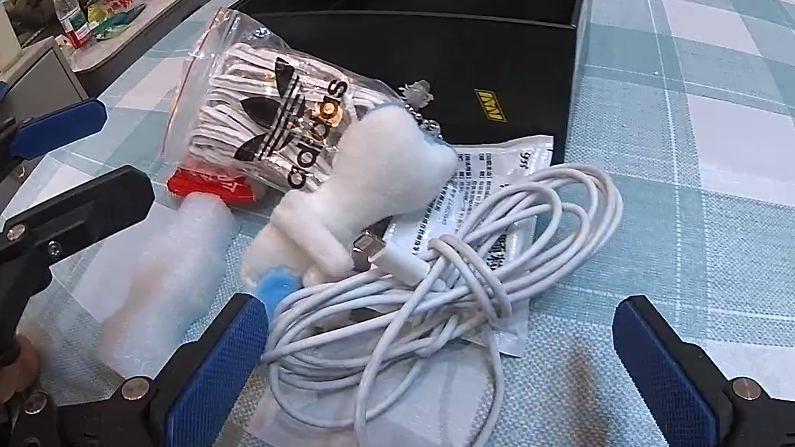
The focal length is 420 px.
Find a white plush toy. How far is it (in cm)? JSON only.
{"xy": [352, 195], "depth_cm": 13.5}
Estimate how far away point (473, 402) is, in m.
0.123
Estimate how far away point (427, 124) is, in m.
0.161
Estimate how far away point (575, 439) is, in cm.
11.0
